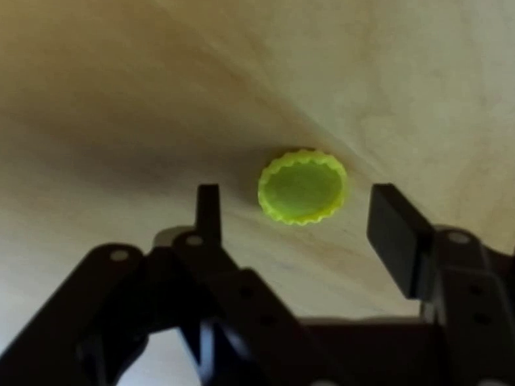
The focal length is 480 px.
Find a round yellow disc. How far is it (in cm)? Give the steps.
Pixel: (301, 188)
Opposite edges: (257, 187), (347, 187)
Span in pixels = 347 − 257 = 90 px
Real span ≈ 3.2 cm
Depth = focal length × real span / span in pixels = 480 × 3.2 / 90 = 17.1 cm
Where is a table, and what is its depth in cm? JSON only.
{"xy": [476, 77], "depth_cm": 14.8}
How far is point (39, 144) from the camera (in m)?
0.164
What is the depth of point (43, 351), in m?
0.085
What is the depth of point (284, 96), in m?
0.153
